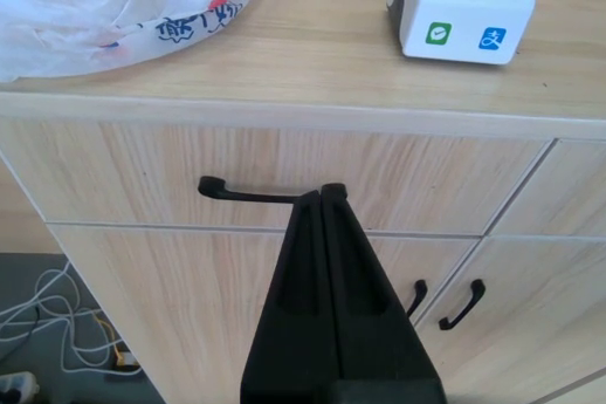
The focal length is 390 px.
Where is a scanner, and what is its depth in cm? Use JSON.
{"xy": [466, 27], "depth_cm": 30.4}
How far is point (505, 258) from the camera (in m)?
0.44
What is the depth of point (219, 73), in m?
0.28
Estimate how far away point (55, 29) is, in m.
0.25
